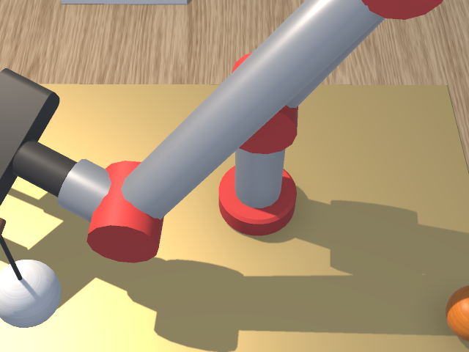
The 3D distance between point [404, 63] and the ball at [28, 294] comes to 159.7 centimetres.
The z-distance from the camera to the ball at [28, 294] is 57.5 centimetres.
The camera sees point [404, 63] at a depth of 198.3 centimetres.
Point [226, 127] has a depth from the camera of 66.9 centimetres.
From point [167, 101] to point [226, 127] it is 37.4 centimetres.
Looking at point [167, 101] and point [143, 53], the one further back is point [143, 53].
Between point [219, 200] and point [232, 61], the nearer to the camera turns out to be point [219, 200].
By my estimate, point [280, 270] is 86.7 centimetres from the camera.
